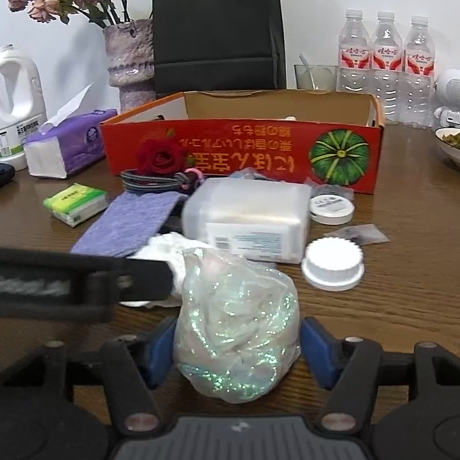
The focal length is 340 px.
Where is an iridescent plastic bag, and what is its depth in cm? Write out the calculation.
Location: (239, 323)
Opposite edges: (178, 321), (298, 334)
Span in pixels = √((298 - 178)² + (334 - 321)²) = 121 px
Actual span ≈ 4.6 cm
Depth = focal length · actual span / span in pixels = 340 · 4.6 / 121 = 12.9 cm
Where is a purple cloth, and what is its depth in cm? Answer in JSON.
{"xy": [133, 219], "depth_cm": 24.3}
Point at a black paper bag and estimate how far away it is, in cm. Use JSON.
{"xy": [218, 25], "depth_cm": 53.5}
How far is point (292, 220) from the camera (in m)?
0.214
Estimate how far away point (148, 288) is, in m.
0.135
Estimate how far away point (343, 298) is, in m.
0.202
